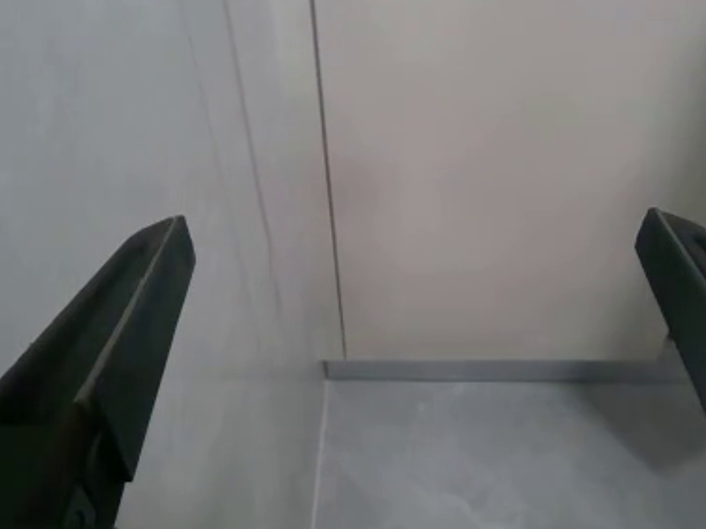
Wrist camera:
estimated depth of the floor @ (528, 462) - 0.797 meters
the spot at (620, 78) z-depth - 0.529 meters
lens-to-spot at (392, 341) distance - 0.779 meters
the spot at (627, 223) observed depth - 0.639 meters
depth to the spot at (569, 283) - 0.701 meters
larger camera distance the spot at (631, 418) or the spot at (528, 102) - the spot at (631, 418)
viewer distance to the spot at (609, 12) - 0.490 meters
